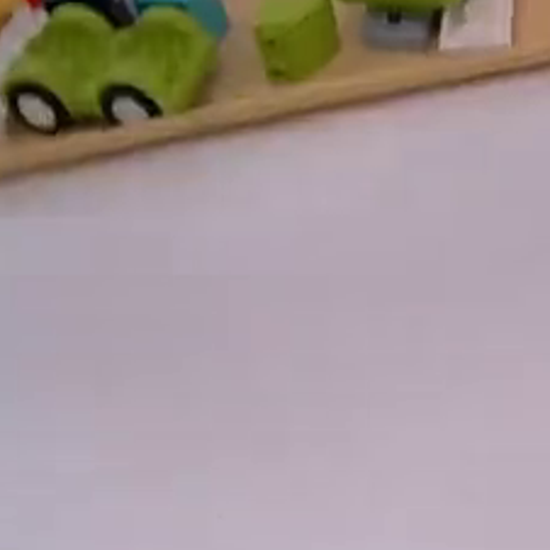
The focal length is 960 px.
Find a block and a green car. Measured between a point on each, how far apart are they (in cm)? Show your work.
Block: at (295, 23), depth ≈ 42.6 cm
Green car: at (83, 71), depth ≈ 42.8 cm
Difference in the image plane ≈ 9.8 cm
Depth difference = 42.8 - 42.6 = 0.2 cm
Total distance = √(difference in the image plane² + depth difference²) = √(9.8² + 0.2²) = 9.8 cm
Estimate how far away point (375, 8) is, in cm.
45.1
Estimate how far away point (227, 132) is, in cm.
43.6
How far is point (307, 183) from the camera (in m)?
0.41
